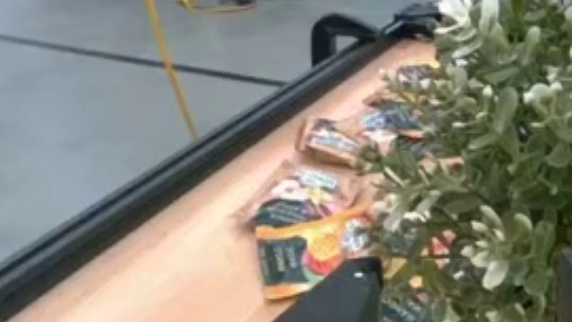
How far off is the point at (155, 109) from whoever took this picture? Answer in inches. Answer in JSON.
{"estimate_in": 108.4}

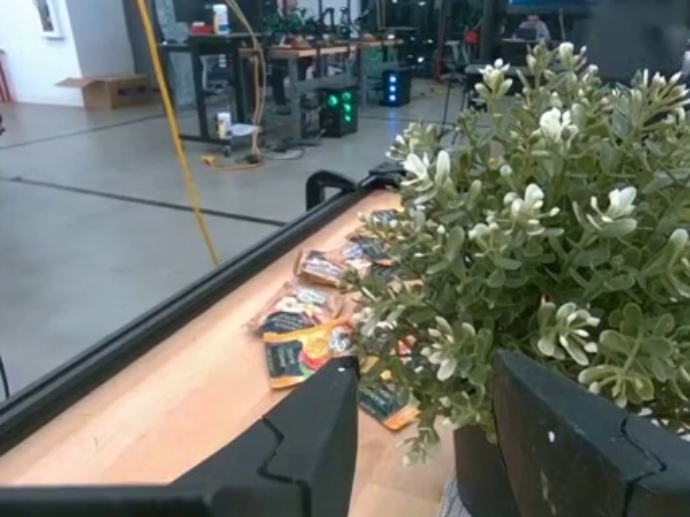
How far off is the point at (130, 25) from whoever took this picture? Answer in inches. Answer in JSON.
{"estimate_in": 229.6}

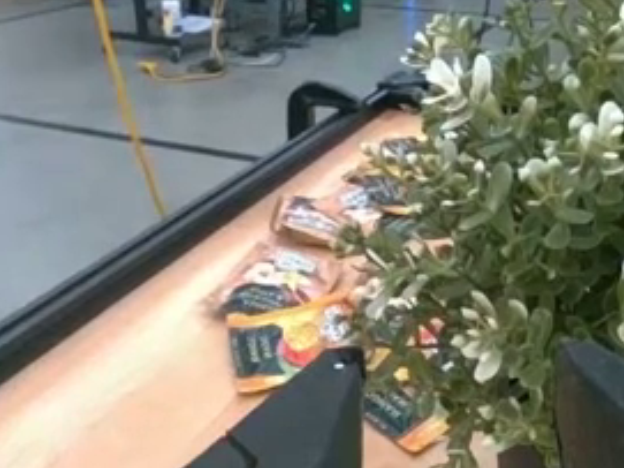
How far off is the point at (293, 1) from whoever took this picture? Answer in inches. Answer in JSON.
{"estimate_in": 180.9}

